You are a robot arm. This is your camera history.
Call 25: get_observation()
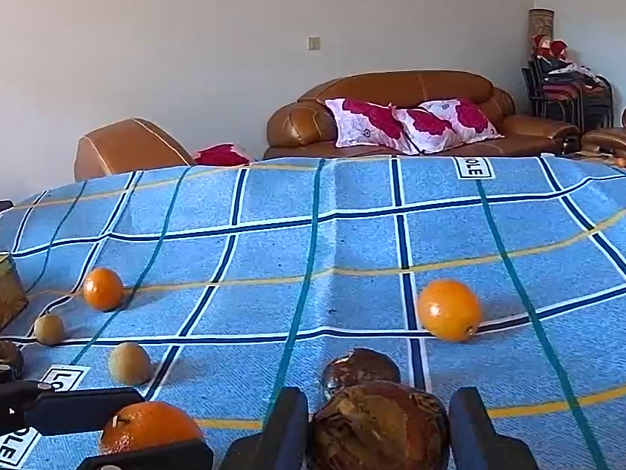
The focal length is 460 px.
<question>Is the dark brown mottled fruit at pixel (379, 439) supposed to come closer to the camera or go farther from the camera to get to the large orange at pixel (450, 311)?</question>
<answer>Farther</answer>
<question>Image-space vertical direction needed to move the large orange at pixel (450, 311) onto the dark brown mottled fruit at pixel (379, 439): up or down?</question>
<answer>Down</answer>
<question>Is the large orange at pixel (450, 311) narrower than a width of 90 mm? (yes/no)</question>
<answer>Yes</answer>
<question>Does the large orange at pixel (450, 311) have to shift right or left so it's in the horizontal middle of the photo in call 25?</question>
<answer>Left</answer>
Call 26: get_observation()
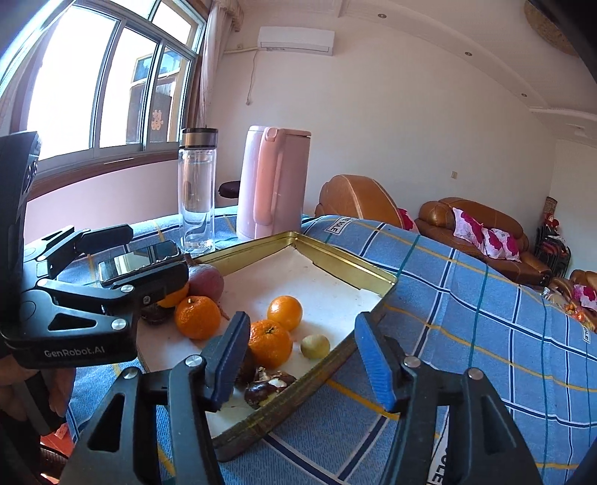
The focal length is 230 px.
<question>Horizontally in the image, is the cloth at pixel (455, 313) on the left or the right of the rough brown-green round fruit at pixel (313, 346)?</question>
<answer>Right</answer>
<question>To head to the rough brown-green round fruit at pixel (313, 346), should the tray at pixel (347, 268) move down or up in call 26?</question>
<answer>Down</answer>
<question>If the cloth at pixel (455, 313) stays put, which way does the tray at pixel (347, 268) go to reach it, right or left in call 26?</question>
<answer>Right</answer>
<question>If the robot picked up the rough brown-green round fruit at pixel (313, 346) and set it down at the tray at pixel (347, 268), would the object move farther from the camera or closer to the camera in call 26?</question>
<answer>Farther</answer>
